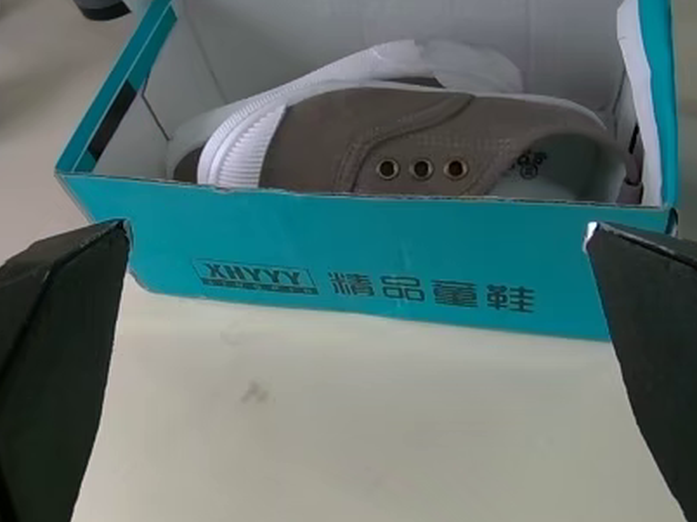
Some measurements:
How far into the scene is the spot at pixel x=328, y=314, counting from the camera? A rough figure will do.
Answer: 31 cm
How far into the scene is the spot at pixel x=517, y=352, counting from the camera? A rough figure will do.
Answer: 28 cm
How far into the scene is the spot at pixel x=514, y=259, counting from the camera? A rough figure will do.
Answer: 24 cm
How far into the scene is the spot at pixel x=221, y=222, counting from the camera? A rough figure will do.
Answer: 26 cm
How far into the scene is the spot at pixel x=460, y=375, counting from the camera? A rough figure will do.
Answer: 28 cm
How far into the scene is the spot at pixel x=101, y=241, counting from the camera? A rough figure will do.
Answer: 9 cm
